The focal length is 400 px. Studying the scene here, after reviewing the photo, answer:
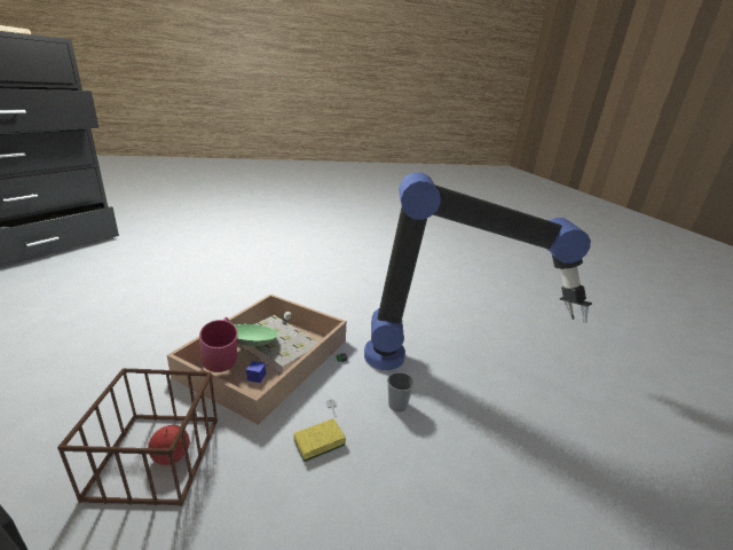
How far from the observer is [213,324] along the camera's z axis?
101.0 centimetres

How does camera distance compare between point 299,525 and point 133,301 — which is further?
point 133,301

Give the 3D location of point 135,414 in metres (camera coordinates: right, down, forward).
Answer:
(-0.532, 0.321, 0.911)

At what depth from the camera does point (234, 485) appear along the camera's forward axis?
78.8cm

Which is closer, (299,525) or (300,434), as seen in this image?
(299,525)

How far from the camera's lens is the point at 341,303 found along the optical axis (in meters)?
1.462

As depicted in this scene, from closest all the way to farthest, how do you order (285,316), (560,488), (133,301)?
(560,488)
(285,316)
(133,301)

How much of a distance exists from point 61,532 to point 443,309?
3.857ft

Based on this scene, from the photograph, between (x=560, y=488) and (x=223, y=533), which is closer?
(x=223, y=533)

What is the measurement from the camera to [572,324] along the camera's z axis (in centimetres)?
143.9

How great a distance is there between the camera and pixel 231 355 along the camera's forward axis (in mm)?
1003

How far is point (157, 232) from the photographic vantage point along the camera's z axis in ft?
6.422

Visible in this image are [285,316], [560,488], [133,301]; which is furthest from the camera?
[133,301]

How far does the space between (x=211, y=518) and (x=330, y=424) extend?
0.293 m

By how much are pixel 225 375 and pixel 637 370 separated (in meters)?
1.227

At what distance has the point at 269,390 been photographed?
3.056ft

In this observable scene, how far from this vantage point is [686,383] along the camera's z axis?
1.181 metres

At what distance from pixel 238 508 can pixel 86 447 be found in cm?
28.7

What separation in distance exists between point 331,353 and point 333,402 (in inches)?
7.89

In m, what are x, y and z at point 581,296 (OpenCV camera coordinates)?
(0.582, 0.057, 1.071)

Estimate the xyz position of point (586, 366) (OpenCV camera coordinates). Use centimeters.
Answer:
(68.2, 28.2, 122.2)

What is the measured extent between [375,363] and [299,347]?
0.223 meters

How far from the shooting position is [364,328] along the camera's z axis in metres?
1.323
